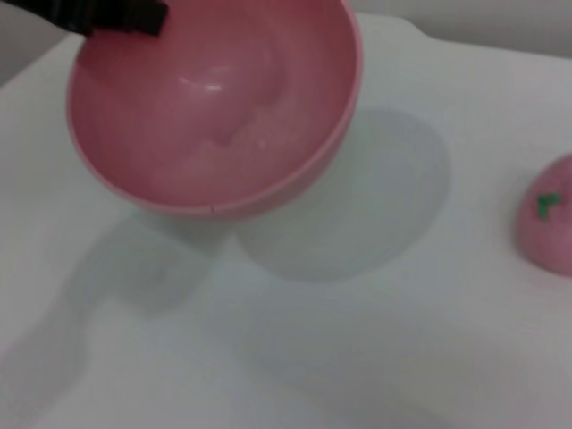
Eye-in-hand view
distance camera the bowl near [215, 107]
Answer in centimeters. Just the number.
36.5
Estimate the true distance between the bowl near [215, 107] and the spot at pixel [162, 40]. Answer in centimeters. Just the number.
5.4
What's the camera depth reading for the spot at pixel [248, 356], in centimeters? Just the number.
31.1
